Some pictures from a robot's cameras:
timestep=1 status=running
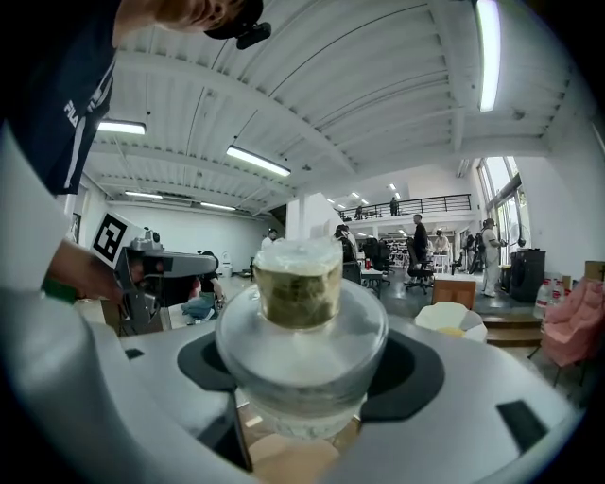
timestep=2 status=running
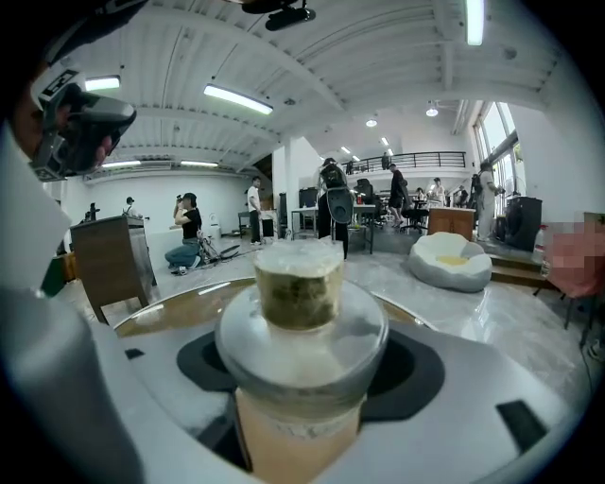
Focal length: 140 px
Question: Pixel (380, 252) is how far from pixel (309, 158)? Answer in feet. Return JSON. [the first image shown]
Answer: {"result_ft": 8.3}

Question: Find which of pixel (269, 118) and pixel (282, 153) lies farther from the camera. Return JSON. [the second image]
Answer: {"result": "pixel (282, 153)"}

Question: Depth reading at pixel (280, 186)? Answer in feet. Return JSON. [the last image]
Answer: {"result_ft": 13.5}

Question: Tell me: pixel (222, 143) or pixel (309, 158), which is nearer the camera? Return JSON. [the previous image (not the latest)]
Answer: {"result": "pixel (222, 143)"}

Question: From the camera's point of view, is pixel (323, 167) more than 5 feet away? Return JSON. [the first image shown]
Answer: {"result": true}

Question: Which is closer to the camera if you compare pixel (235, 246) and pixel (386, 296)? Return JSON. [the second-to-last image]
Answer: {"result": "pixel (386, 296)"}

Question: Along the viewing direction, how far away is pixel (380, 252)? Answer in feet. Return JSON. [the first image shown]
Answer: {"result_ft": 10.0}

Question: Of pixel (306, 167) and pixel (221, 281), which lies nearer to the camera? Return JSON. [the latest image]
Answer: {"result": "pixel (221, 281)"}

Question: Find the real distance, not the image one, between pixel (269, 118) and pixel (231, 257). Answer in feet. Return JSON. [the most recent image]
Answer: {"result_ft": 10.2}

